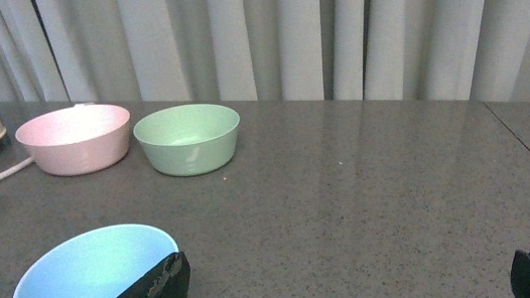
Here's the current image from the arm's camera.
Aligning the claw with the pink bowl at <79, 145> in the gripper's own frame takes 250 mm to the left and 119 mm down.
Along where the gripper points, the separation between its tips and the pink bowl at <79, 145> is 301 mm.
